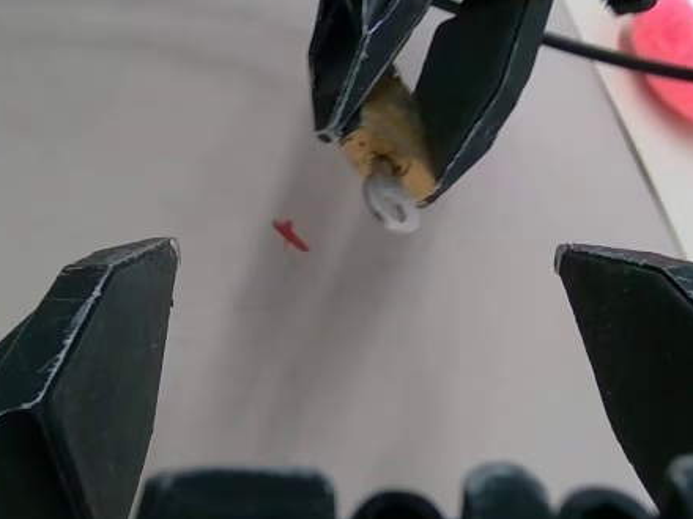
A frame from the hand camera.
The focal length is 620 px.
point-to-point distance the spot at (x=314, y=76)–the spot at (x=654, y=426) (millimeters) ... 80
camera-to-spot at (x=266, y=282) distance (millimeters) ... 203
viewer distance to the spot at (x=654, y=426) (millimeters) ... 80
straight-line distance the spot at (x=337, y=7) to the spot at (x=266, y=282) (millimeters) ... 108
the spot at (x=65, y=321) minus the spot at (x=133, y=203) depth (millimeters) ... -126
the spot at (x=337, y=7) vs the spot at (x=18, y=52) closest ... spot at (x=337, y=7)
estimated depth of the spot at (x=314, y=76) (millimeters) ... 115
